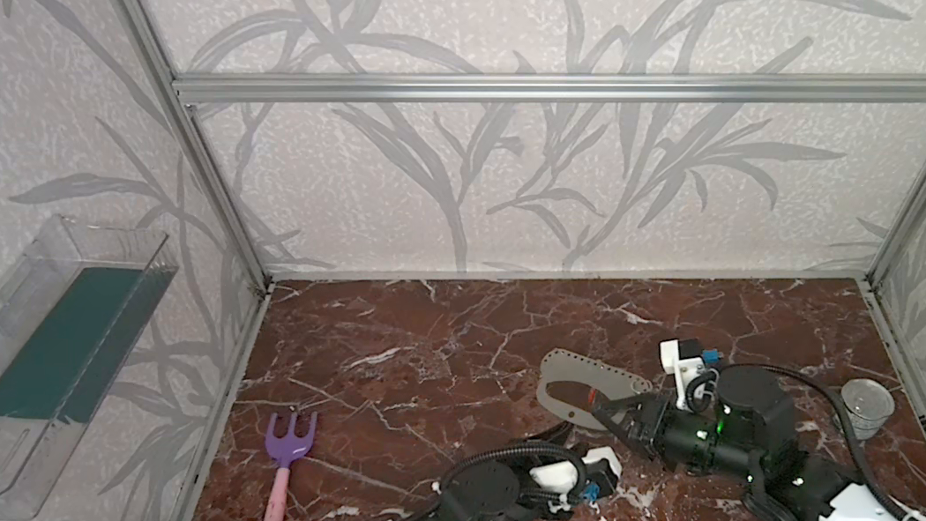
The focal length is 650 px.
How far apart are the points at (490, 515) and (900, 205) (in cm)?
97.5
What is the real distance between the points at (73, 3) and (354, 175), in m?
0.42
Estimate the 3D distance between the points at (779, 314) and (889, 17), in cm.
49.9
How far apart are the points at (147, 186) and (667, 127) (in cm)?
79.1
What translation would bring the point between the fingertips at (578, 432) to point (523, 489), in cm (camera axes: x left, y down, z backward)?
6.4, 4.6, 9.7
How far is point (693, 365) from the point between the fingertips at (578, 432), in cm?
16.1
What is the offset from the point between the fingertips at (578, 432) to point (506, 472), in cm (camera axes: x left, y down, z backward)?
7.8, 1.3, 16.7
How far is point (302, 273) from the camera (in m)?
1.27
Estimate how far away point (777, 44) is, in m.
0.94
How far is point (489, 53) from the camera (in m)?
0.95
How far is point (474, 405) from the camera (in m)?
1.06
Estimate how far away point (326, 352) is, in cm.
112.6
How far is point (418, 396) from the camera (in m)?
1.06
